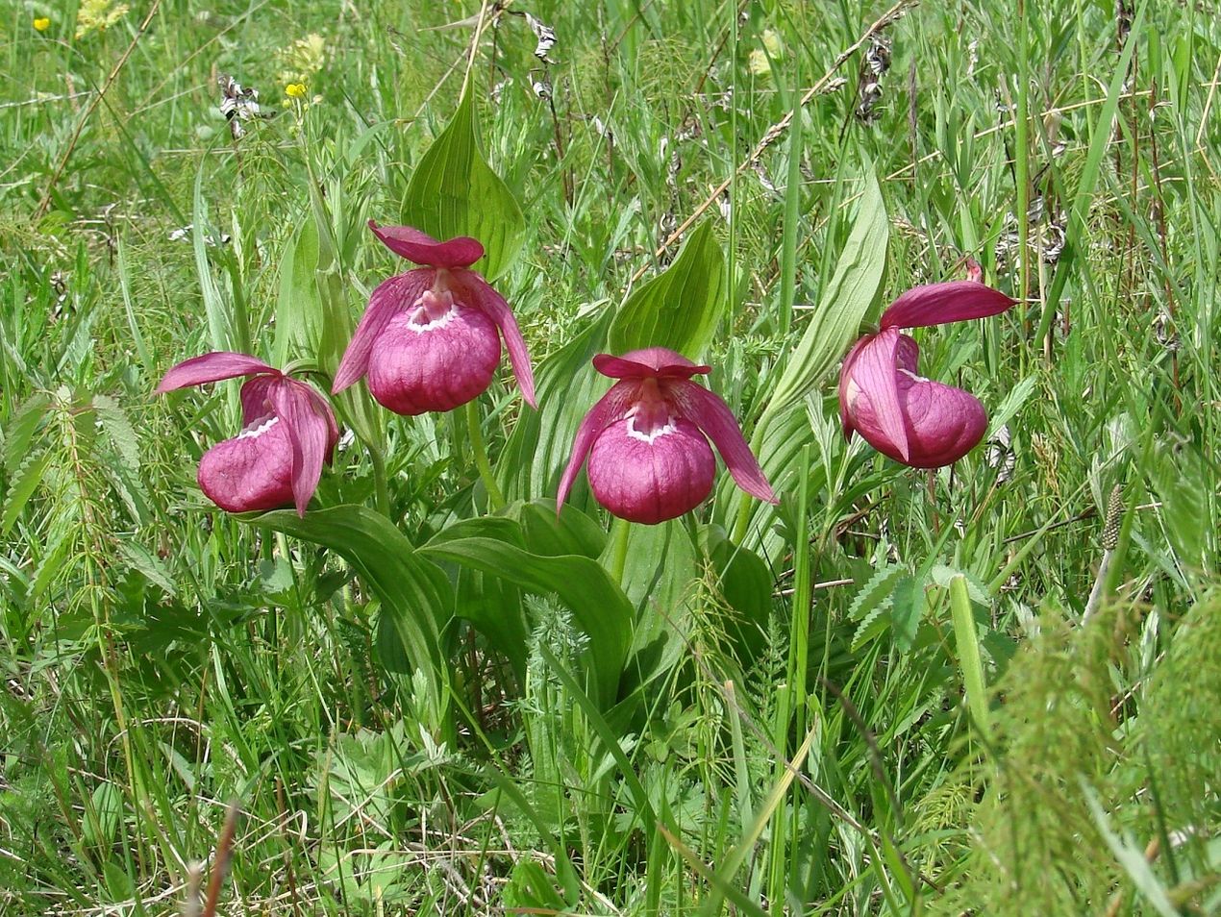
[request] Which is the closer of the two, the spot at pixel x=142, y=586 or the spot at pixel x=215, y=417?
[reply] In the depth comparison of the spot at pixel x=142, y=586 and the spot at pixel x=215, y=417, the closer one is the spot at pixel x=142, y=586.
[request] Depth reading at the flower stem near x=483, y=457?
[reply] From the viewpoint of this photo, the flower stem near x=483, y=457 is 751 millimeters away.
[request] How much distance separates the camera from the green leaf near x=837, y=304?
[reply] The green leaf near x=837, y=304 sits 709 millimeters from the camera.
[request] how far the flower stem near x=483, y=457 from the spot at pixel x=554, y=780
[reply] Taking depth into account, the flower stem near x=483, y=457 and the spot at pixel x=554, y=780 are 143 millimeters apart.
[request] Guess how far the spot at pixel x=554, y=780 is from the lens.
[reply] The distance between the camera and the spot at pixel x=554, y=780 comes out to 703 millimeters.
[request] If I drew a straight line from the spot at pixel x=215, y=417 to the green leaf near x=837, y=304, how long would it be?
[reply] The spot at pixel x=215, y=417 and the green leaf near x=837, y=304 are 338 millimeters apart.
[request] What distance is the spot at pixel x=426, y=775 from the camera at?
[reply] In this image, the depth of the spot at pixel x=426, y=775 is roughly 724 millimeters.
